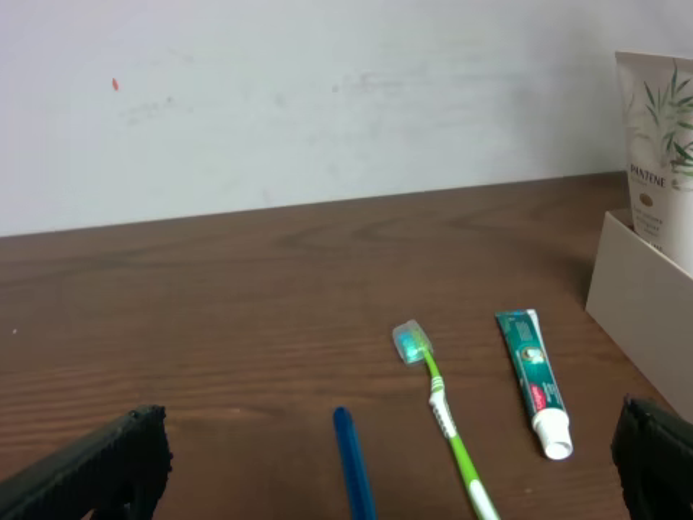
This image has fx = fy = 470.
**Question:** From the camera's view, to catch the small toothpaste tube at (517, 322) before it topples sideways into the white Pantene tube at (661, 80), put the support on its left or right side?
**Answer:** right

**Question:** Does nudging the white Pantene tube at (661, 80) toward the right edge of the picture mean closing in on the small toothpaste tube at (517, 322) sideways?
**Answer:** no

**Question:** If a horizontal line swept up the image from its bottom edge, which would it touch first, the small toothpaste tube at (517, 322) or the white Pantene tube at (661, 80)?
**Answer:** the small toothpaste tube

**Question:** If you spun the picture half a turn, which of the white Pantene tube at (661, 80) or the small toothpaste tube at (517, 322) would sit higher in the frame?
**Answer:** the small toothpaste tube

